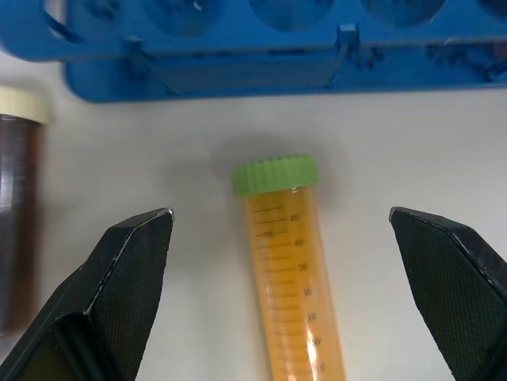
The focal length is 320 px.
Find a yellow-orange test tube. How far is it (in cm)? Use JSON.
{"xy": [286, 274], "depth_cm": 11.9}
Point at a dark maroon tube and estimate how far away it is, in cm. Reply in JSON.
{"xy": [17, 206], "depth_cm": 12.8}
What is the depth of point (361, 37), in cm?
10.2
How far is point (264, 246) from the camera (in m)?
0.122
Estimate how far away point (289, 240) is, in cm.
11.9
